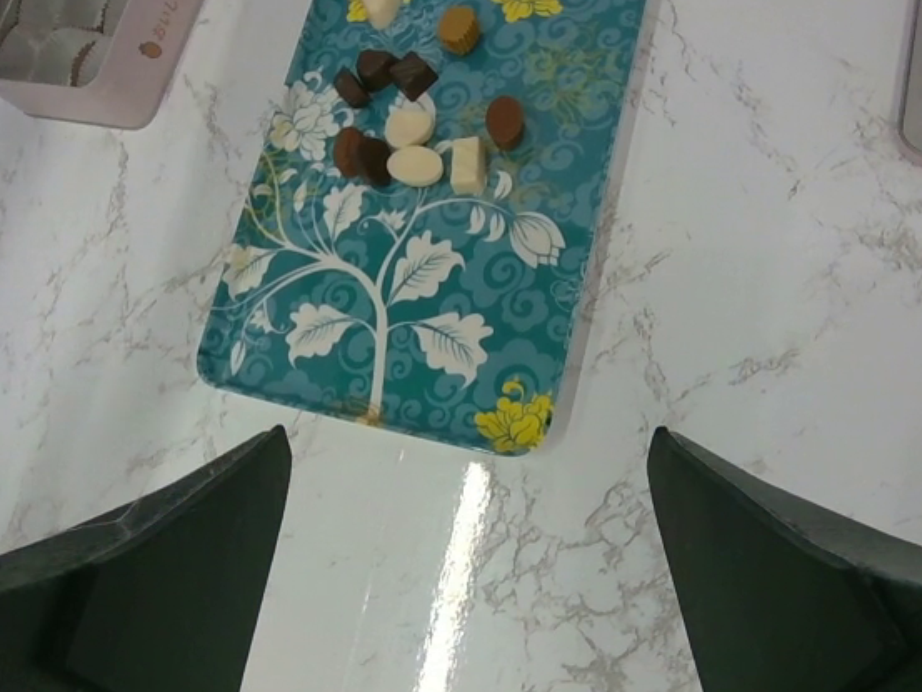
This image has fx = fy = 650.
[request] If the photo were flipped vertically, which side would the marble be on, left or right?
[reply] right
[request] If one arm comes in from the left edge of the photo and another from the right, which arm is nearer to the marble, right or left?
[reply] right
